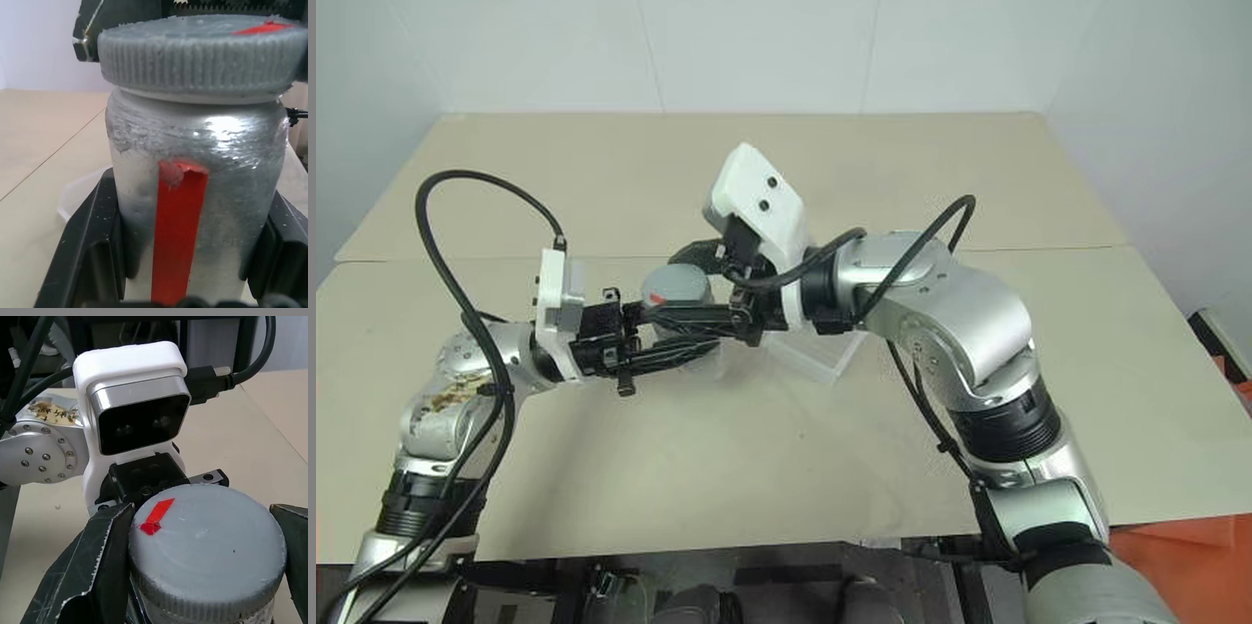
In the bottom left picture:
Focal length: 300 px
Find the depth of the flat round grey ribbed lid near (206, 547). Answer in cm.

The camera is 8.3 cm from the flat round grey ribbed lid near (206, 547).

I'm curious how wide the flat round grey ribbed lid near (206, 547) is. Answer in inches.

Probably around 1.7 in.

